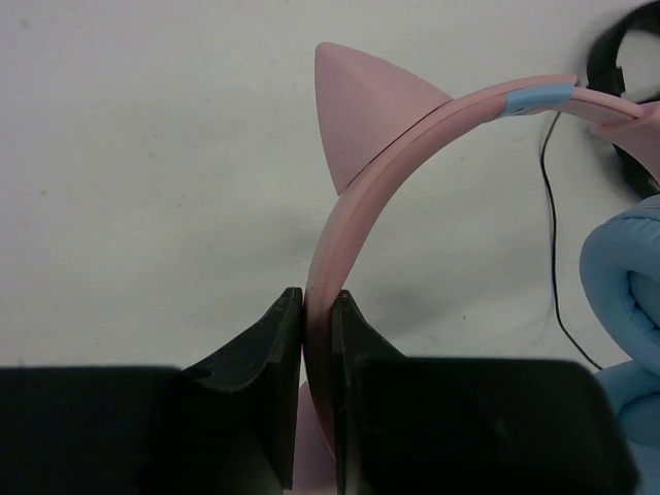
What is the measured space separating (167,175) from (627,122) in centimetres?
30.0

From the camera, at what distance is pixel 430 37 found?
1.210 feet

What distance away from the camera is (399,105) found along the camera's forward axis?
0.124 meters

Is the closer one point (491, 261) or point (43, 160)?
point (43, 160)

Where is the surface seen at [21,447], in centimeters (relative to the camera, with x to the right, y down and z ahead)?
(-2.4, 1.5, 3.1)

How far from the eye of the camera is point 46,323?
1.002ft

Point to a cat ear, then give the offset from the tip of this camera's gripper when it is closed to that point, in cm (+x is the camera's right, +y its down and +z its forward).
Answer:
(361,113), offset (1.5, -6.1, -2.2)

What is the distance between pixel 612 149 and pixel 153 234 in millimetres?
444

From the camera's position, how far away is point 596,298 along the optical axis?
0.548 ft

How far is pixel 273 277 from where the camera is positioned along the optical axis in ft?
1.109

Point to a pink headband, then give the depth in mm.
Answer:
(413, 134), 121 mm

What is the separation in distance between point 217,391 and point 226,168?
1.016 ft

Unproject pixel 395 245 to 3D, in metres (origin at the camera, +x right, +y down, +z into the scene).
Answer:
(0.055, -0.006, 0.358)

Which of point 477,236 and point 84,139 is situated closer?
point 84,139

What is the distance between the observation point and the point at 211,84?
1.088 ft

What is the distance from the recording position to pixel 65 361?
12.09 inches

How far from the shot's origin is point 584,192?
39.7 cm

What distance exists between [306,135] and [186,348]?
203 millimetres

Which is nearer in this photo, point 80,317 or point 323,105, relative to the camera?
point 323,105
